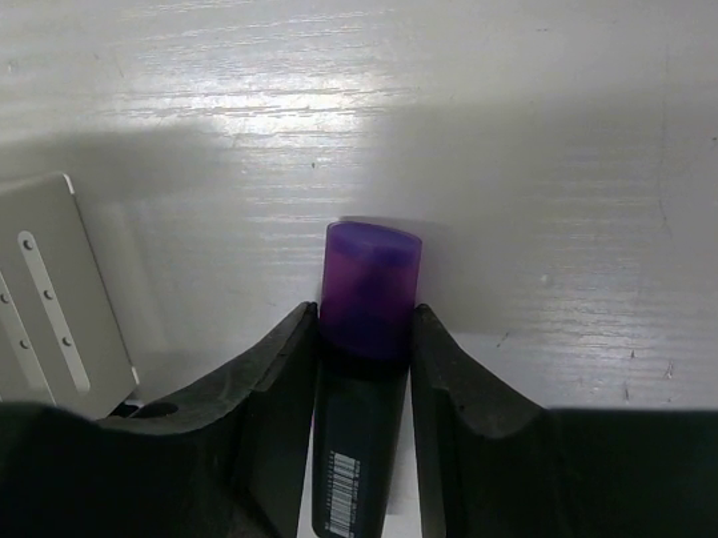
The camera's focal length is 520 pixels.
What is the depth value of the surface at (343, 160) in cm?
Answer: 13.9
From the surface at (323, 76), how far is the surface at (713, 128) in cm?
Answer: 9.6
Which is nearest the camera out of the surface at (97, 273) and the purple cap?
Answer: purple cap
